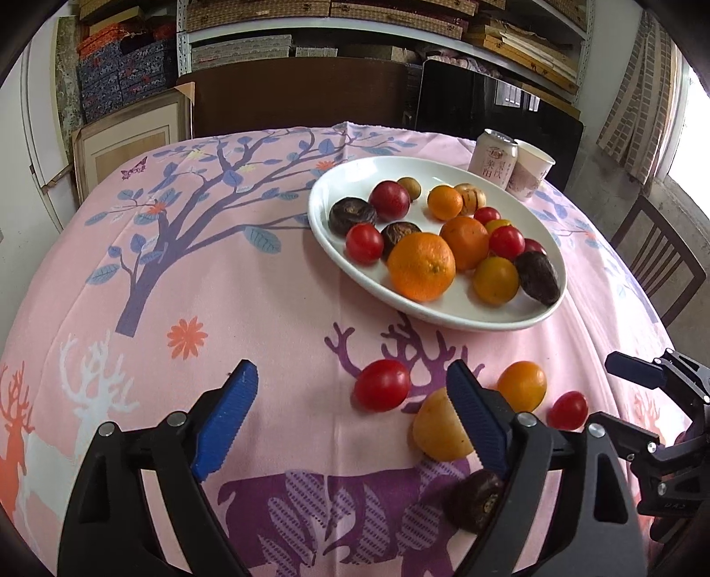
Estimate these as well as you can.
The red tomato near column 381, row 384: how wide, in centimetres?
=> 3.1 centimetres
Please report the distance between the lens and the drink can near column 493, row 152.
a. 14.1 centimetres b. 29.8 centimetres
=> b
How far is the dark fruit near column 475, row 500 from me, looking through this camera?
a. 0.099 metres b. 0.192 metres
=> a
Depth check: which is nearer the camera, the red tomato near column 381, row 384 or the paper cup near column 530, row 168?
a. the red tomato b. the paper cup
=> a
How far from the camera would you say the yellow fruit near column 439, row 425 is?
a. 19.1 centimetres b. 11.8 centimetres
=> b
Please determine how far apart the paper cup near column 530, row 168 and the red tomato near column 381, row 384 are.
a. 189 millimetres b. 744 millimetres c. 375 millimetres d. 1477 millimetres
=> c
